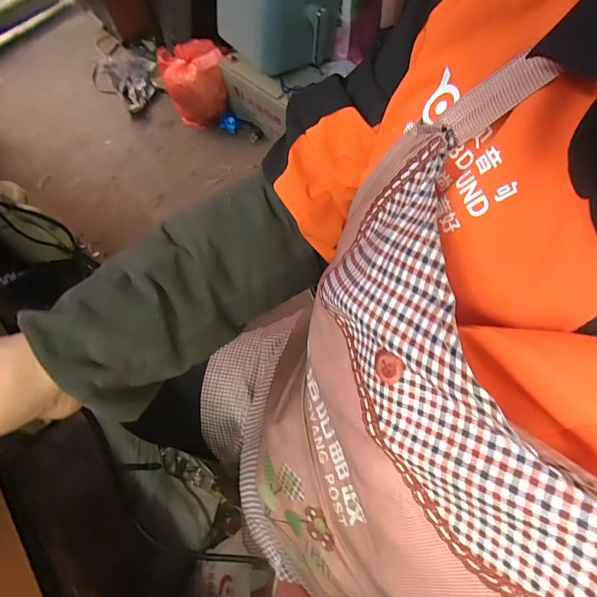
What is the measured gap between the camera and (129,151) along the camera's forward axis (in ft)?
5.062

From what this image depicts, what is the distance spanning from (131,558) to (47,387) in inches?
29.72

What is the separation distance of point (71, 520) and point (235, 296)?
75.4cm

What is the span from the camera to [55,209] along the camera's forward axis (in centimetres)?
132.6

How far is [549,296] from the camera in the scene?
155 mm

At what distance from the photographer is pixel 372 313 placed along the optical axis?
0.610 feet

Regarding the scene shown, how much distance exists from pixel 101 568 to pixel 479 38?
99.6cm

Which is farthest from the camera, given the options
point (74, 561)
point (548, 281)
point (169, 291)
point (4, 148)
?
point (4, 148)

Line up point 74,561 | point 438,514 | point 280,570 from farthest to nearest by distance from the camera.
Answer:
point 74,561
point 280,570
point 438,514

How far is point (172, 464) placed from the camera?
1110mm

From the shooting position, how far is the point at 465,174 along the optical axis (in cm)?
17.9

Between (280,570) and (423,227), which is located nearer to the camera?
(423,227)

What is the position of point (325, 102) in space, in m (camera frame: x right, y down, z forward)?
(0.019, -0.137, 0.294)

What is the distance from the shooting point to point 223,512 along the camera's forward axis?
1.077 metres

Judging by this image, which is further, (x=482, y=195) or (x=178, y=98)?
(x=178, y=98)

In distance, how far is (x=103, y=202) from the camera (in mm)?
1372

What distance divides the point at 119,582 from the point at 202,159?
4.061 ft

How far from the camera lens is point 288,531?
345 mm

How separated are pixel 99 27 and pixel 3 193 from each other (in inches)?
42.09

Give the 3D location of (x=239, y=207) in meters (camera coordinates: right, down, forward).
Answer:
(-0.046, -0.071, 0.327)

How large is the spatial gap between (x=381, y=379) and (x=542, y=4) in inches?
6.79

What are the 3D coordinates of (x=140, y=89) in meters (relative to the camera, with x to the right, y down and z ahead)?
(-0.631, -0.834, 1.681)

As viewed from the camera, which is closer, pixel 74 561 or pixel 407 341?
pixel 407 341
